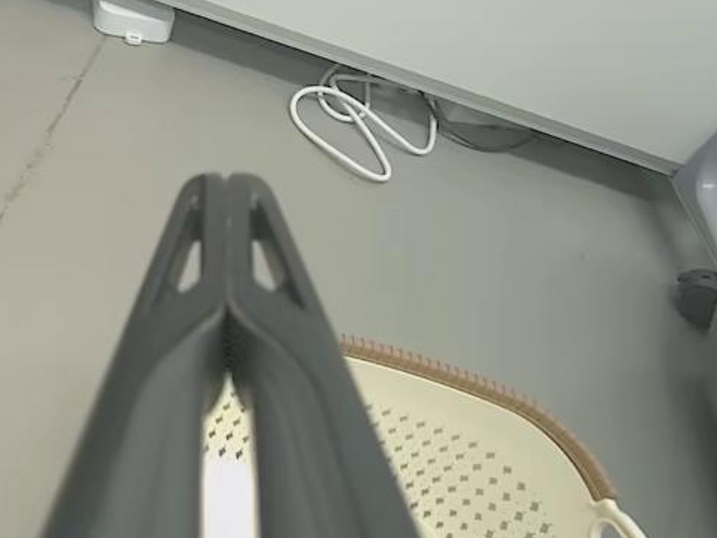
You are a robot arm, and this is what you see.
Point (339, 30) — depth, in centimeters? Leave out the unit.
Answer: 79.7
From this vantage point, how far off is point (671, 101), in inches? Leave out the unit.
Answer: 34.6
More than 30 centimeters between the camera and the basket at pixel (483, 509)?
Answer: yes
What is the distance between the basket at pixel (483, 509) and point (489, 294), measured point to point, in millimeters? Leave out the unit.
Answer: 293
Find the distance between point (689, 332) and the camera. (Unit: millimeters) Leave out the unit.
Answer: 884
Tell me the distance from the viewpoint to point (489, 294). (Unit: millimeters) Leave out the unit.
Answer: 785
